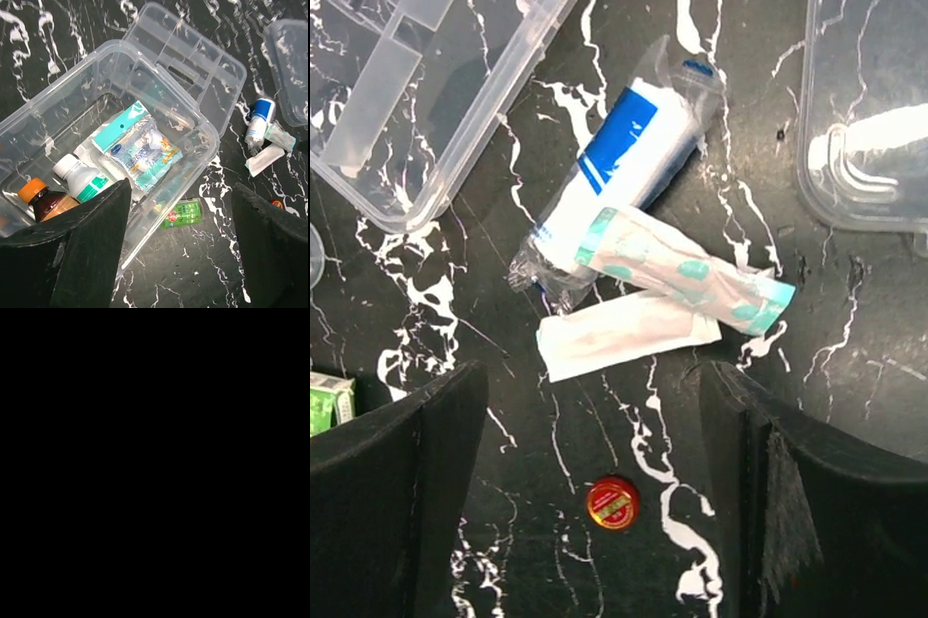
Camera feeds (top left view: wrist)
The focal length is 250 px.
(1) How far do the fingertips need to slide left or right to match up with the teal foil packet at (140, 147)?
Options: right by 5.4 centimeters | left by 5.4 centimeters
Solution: left by 5.4 centimeters
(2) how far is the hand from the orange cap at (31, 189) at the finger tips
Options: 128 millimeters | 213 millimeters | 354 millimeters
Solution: 213 millimeters
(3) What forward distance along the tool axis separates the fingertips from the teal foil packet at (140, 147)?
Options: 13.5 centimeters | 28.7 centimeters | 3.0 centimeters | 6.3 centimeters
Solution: 13.5 centimeters
